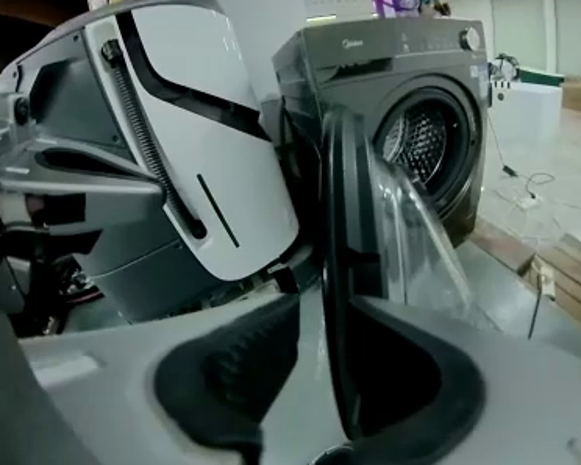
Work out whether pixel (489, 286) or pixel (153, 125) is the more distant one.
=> pixel (489, 286)
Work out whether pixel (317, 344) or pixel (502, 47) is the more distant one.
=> pixel (502, 47)
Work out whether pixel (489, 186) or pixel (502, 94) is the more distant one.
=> pixel (502, 94)
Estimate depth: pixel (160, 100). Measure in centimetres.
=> 45.6
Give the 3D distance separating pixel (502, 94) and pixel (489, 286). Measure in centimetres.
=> 279.1
